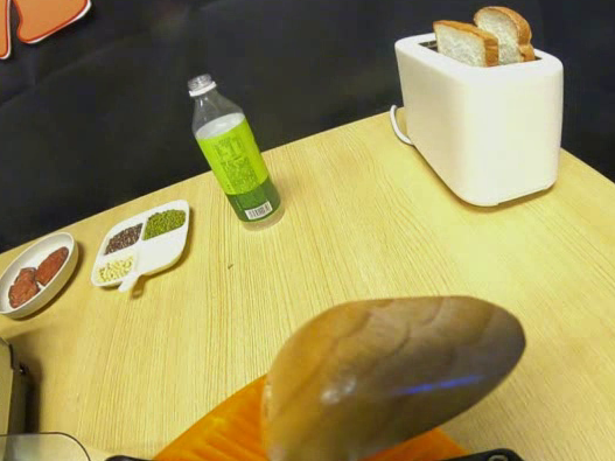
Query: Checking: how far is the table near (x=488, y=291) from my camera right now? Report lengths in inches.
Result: The camera is 11.0 in from the table near (x=488, y=291).
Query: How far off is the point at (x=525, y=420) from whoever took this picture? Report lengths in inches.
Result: The camera is 7.2 in from the point at (x=525, y=420).
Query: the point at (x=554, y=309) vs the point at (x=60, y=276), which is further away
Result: The point at (x=60, y=276), I'd say.
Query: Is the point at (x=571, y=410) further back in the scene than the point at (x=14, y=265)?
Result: no
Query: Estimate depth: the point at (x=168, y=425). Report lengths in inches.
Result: 10.2 in, roughly.
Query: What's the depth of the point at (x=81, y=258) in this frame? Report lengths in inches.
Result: Roughly 21.1 in.
